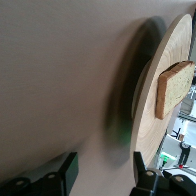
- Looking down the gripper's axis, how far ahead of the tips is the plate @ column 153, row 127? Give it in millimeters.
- 150 millimeters or so.
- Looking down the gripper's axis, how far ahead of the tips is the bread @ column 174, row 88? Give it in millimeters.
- 109 millimeters along the approach axis.
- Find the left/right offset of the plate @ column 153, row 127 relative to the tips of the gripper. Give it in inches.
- 3 inches to the right or so.
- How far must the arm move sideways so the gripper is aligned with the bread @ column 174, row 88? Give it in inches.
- 4 inches to the right to line up with the bread @ column 174, row 88.
